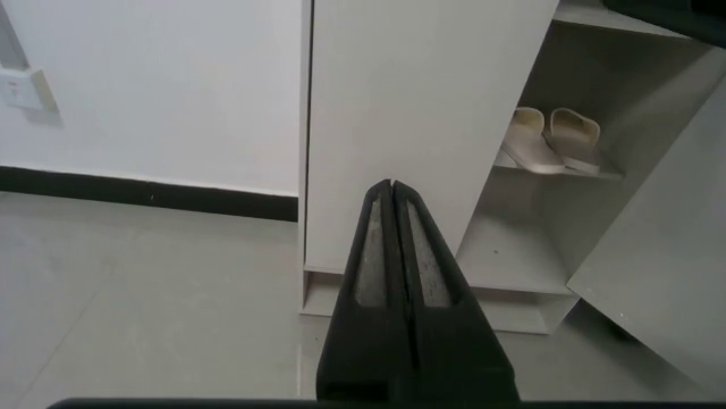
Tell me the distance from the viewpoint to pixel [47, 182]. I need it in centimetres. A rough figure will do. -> About 78 centimetres.
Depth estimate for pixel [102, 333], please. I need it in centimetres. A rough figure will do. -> About 59 centimetres.
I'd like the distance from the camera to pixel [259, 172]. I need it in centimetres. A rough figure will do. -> About 76 centimetres.
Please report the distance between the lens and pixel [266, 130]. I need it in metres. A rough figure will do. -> About 0.70 metres.
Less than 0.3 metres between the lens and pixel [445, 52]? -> Nope.
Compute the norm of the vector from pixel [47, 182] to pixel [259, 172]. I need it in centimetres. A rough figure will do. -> About 45 centimetres.
